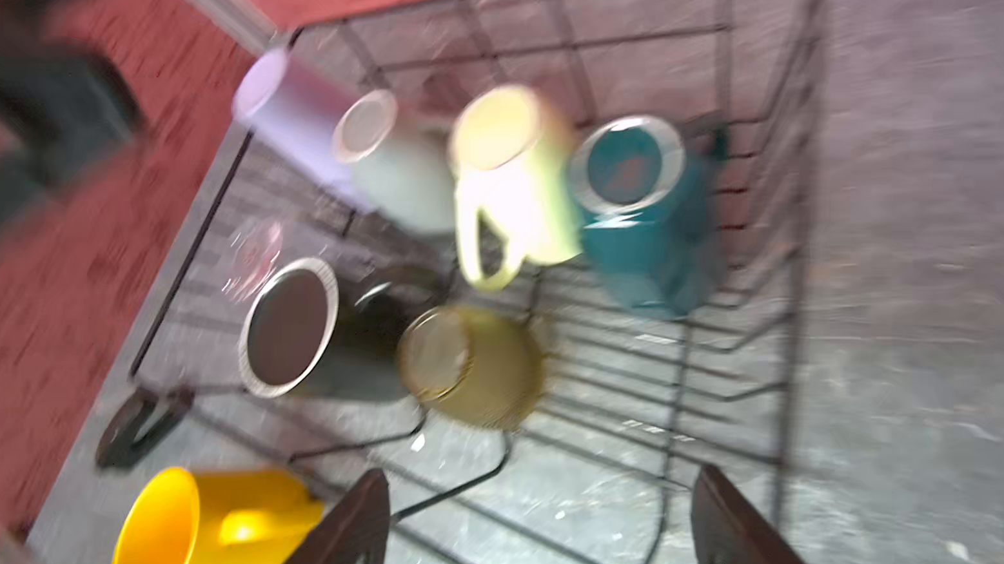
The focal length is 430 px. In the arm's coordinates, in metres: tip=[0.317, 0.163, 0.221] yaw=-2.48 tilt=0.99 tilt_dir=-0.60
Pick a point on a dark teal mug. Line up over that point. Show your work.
Dark teal mug: at (639, 207)
Spot straight below the gripper: (676, 488)
Error right in the image ≈ 0.018 m, ignoring height (the point only appears left of the landing spot because of the viewpoint)
Error up in the image ≈ 0.103 m
Image right, in the arm's axes = (cos(yaw), sin(yaw)) = (cos(-2.48), sin(-2.48)) = (-0.789, -0.614)
Image up, in the arm's axes = (-sin(yaw), cos(yaw)) = (0.614, -0.789)
Move = error right * image right + error up * image up = 0.018 * (-0.789, -0.614) + 0.103 * (0.614, -0.789) = (0.049, -0.092) m
Target = tip + move = (0.317, 0.163) + (0.049, -0.092) = (0.366, 0.071) m
Length of the move = sqrt(0.049^2 + (-0.092)^2) = 0.104 m
Lined up to begin with (within 0.02 m)? 0.104 >= 0.02, so no
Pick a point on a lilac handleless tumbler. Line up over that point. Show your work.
Lilac handleless tumbler: at (290, 113)
Spot straight below the gripper: (676, 488)
Error right in the image ≈ -0.233 m
Error up in the image ≈ 0.237 m
Image right, in the arm's axes = (cos(yaw), sin(yaw)) = (cos(-2.48), sin(-2.48)) = (-0.789, -0.614)
Image up, in the arm's axes = (-sin(yaw), cos(yaw)) = (0.614, -0.789)
Move = error right * image right + error up * image up = -0.233 * (-0.789, -0.614) + 0.237 * (0.614, -0.789) = (0.329, -0.044) m
Target = tip + move = (0.317, 0.163) + (0.329, -0.044) = (0.646, 0.119) m
Length of the move = sqrt(0.329^2 + (-0.044)^2) = 0.332 m
Lined up to begin with (within 0.02 m)? 0.332 >= 0.02, so no
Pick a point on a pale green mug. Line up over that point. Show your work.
Pale green mug: at (511, 173)
Spot straight below the gripper: (676, 488)
Error right in the image ≈ -0.050 m
Error up in the image ≈ 0.146 m
Image right, in the arm's axes = (cos(yaw), sin(yaw)) = (cos(-2.48), sin(-2.48)) = (-0.789, -0.614)
Image up, in the arm's axes = (-sin(yaw), cos(yaw)) = (0.614, -0.789)
Move = error right * image right + error up * image up = -0.050 * (-0.789, -0.614) + 0.146 * (0.614, -0.789) = (0.129, -0.084) m
Target = tip + move = (0.317, 0.163) + (0.129, -0.084) = (0.446, 0.079) m
Length of the move = sqrt(0.129^2 + (-0.084)^2) = 0.154 m
Lined up to begin with (within 0.02 m)? 0.154 >= 0.02, so no
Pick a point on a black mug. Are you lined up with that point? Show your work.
Black mug: at (290, 327)
Spot straight below the gripper: (676, 488)
Error right in the image ≈ -0.205 m
Error up in the image ≈ 0.082 m
Image right, in the arm's axes = (cos(yaw), sin(yaw)) = (cos(-2.48), sin(-2.48)) = (-0.789, -0.614)
Image up, in the arm's axes = (-sin(yaw), cos(yaw)) = (0.614, -0.789)
Move = error right * image right + error up * image up = -0.205 * (-0.789, -0.614) + 0.082 * (0.614, -0.789) = (0.212, 0.061) m
Target = tip + move = (0.317, 0.163) + (0.212, 0.061) = (0.529, 0.224) m
Length of the move = sqrt(0.212^2 + 0.061^2) = 0.221 m
Lined up (within 0.02 m)? 0.221 >= 0.02, so no
